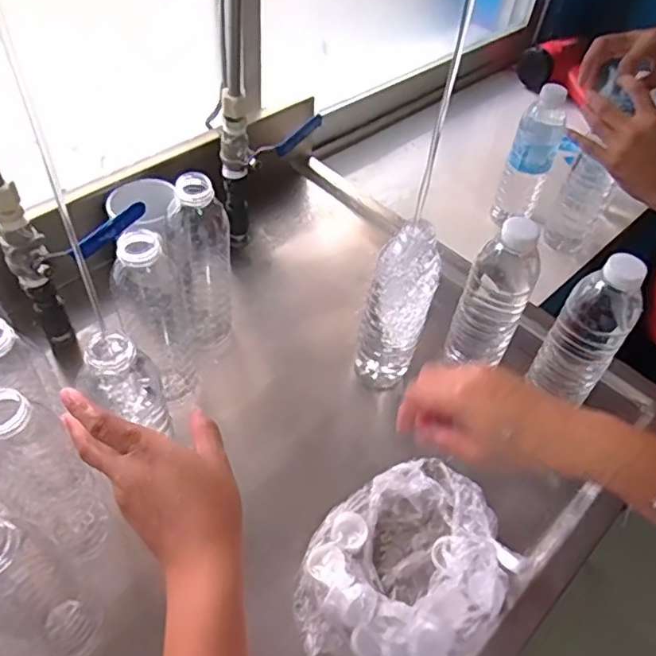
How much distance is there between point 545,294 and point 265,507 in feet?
1.782

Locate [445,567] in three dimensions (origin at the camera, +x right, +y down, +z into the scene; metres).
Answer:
(0.102, 0.208, 0.518)

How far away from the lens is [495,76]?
1.164m

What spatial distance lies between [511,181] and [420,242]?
393mm

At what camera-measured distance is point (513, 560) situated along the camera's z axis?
0.506 m

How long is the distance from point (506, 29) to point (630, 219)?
1.895 ft

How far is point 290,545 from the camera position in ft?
1.814

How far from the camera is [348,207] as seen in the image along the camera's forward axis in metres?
0.832

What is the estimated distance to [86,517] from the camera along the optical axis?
0.523 m

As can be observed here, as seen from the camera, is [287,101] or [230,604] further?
[287,101]

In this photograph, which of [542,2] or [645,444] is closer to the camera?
[645,444]

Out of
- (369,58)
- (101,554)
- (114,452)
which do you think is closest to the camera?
(114,452)

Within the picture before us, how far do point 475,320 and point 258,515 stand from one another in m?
0.286

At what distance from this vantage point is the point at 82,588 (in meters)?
0.492

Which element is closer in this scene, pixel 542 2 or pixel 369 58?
pixel 369 58

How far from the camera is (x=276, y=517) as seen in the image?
564 mm

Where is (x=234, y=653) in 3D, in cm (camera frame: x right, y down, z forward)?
(-5.3, 18.4, 33.7)

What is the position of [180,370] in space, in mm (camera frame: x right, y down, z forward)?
(-156, 46, 632)

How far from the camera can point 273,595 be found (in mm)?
529

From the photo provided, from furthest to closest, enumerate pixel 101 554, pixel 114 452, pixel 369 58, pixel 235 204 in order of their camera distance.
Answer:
pixel 369 58 → pixel 235 204 → pixel 101 554 → pixel 114 452

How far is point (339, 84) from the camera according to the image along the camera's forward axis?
884mm

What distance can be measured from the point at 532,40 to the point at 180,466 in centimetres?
120.4

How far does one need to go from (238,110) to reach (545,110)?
1.331 feet
